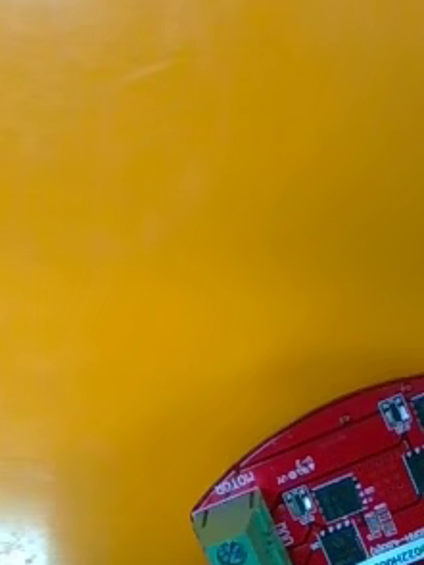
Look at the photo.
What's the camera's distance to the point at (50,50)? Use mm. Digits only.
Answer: 110
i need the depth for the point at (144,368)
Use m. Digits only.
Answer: 0.122
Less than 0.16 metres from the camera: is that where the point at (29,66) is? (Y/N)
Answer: Y
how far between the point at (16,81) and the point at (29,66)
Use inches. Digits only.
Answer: 0.1
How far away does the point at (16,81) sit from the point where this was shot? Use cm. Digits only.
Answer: 11.1
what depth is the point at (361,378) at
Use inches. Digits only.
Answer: 4.8
